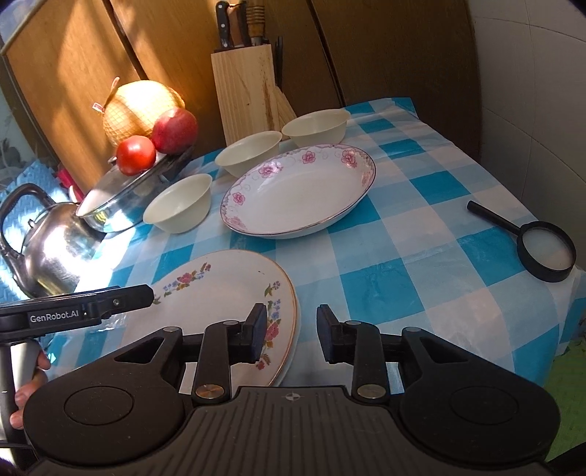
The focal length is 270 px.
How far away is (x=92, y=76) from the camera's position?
425 mm

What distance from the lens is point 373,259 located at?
0.766 feet

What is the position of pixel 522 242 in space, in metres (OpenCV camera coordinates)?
(0.196, -0.004, 0.171)

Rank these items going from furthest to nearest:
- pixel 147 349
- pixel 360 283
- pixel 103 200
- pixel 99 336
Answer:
pixel 103 200 > pixel 99 336 > pixel 360 283 > pixel 147 349

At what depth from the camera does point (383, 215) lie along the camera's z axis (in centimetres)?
27.0

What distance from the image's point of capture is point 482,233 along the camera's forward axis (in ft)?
0.685

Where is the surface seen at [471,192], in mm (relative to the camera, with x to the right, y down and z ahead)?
(200, -61, 252)

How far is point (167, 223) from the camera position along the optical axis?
336mm

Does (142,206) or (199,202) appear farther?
(142,206)

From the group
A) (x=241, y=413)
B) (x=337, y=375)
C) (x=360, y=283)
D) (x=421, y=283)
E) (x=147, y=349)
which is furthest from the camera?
(x=360, y=283)

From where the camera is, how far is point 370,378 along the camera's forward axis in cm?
6.2

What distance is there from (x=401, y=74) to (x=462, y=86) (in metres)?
0.175

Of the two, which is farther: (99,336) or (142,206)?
(142,206)

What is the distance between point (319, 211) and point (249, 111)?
11.82 inches

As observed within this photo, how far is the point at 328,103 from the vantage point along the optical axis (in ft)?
1.772

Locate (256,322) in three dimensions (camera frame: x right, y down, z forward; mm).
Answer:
(-14, 31, 108)

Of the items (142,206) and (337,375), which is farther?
(142,206)

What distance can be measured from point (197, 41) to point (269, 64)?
0.179 meters

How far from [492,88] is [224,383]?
0.749 m

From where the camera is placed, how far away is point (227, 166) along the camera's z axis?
1.282 feet

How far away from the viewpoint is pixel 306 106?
54.2 cm

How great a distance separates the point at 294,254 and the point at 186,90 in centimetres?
47.0

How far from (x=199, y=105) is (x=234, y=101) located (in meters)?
0.123
